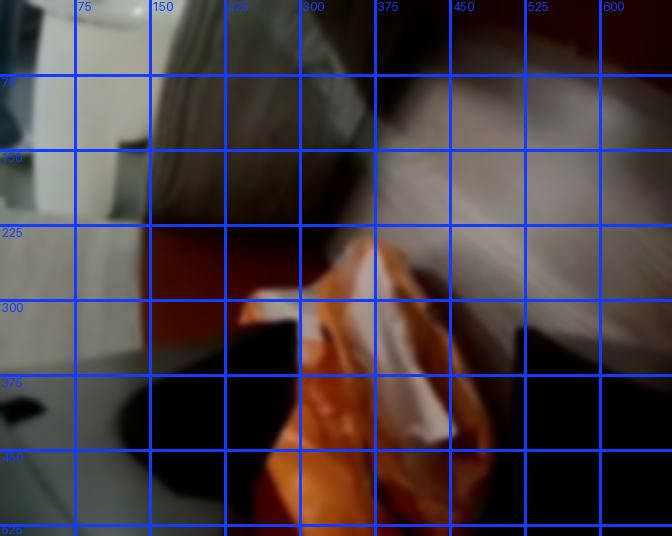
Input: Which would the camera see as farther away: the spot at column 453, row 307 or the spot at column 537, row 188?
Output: The spot at column 453, row 307.
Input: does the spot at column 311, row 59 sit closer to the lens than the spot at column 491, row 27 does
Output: No.
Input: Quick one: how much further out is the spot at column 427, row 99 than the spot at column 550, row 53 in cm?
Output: 6.6 centimetres.
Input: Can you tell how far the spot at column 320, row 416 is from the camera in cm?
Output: 11.4 centimetres.
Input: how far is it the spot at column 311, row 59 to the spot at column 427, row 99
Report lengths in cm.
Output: 7.8 centimetres.
